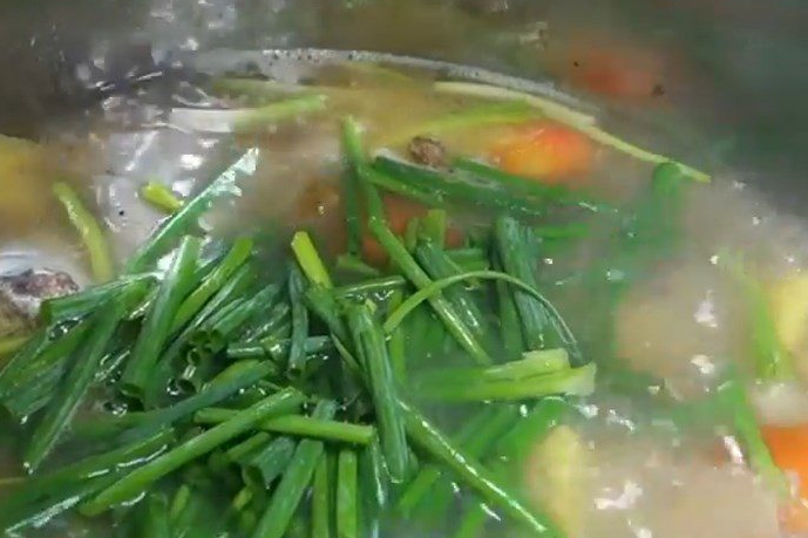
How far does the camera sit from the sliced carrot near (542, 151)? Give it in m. 0.540 meters
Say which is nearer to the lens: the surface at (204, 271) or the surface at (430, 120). the surface at (204, 271)
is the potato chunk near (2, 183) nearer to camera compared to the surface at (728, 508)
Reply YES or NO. NO
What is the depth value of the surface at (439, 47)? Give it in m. 0.562 meters
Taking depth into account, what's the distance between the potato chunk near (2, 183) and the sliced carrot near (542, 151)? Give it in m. 0.152 meters
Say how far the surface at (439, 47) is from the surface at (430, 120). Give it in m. 0.028 meters
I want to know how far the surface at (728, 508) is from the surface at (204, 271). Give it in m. 0.139 meters
